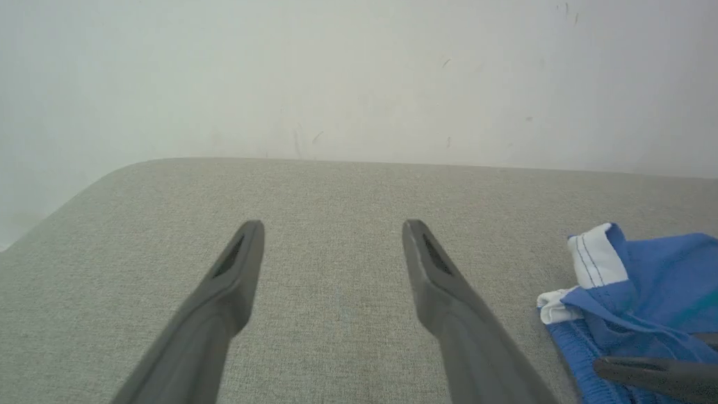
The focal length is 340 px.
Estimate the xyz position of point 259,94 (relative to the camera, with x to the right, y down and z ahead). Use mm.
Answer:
(-167, -181, 568)

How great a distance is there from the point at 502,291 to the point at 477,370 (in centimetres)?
22.0

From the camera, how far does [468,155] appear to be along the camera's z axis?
0.618 m

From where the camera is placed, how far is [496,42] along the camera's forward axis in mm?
522

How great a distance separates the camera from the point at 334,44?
20.74 inches

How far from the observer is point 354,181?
1.394 feet

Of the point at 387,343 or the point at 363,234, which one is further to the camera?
the point at 363,234

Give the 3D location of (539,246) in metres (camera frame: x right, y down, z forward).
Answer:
(0.161, 0.040, 0.310)

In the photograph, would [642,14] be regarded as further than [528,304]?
Yes

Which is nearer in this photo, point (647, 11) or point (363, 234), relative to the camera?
point (363, 234)

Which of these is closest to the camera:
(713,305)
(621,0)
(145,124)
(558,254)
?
(713,305)

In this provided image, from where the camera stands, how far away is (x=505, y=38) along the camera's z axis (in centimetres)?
51.8

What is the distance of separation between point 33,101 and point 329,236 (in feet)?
2.140

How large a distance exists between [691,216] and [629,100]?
0.903ft

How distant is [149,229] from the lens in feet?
1.079

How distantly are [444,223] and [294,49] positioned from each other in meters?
0.372

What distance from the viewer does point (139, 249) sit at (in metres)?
0.300

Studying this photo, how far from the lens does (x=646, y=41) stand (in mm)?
515

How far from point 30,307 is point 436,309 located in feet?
1.067

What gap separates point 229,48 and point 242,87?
6.3 cm

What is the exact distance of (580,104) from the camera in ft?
1.863

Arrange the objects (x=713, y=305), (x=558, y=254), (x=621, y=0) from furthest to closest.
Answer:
(x=621, y=0), (x=558, y=254), (x=713, y=305)

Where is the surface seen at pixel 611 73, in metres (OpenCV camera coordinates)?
(0.398, -0.203, 0.541)
